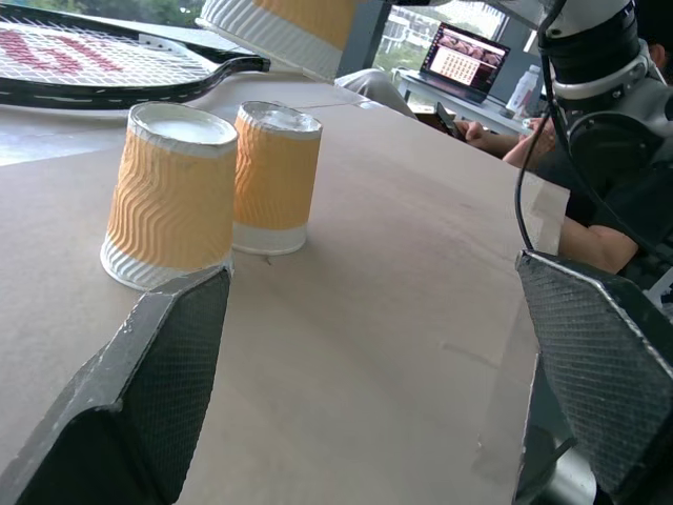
1. Which is the more faraway one, the laptop near column 462, row 61 or the point at column 554, row 110? Answer in a sentence.
The laptop near column 462, row 61 is further away.
2. What's the camera depth reading for the point at column 626, row 306? [centimeters] Answer in a sentence.
The point at column 626, row 306 sits about 6.8 cm away.
3. From the laptop near column 462, row 61, how far is the point at column 61, row 97? [centimeters] Tell me briefly.
approx 154.3 cm
4. Check the photo: how much farther is the point at column 61, row 97 than the point at column 104, row 369? [centimeters] Answer in a sentence.
The point at column 61, row 97 is farther by 26.3 cm.
5. which one closer to camera, the point at column 651, row 143 or the point at column 506, row 470? Answer in a sentence.
The point at column 506, row 470 is closer to the camera.
6. Please estimate how far the point at column 651, row 143 lies from the point at column 626, row 306. [centimeters] Tell me briefly.
Roughly 30.7 cm.
